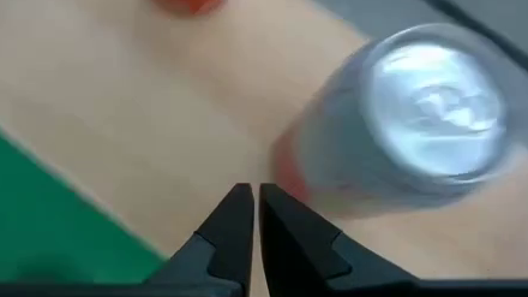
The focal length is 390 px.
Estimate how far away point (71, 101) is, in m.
0.24
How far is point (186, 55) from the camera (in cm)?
25.3
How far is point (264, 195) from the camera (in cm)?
9.5
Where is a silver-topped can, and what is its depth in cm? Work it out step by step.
Position in the image: (405, 134)
Opposite edges: (396, 201), (406, 31)
Size in the image = √((406 - 396)² + (201 - 31)²) = 170 px
True size ≈ 5.9 cm
Distance = focal length × true size / size in the image = 390 × 5.9 / 170 = 13.5 cm
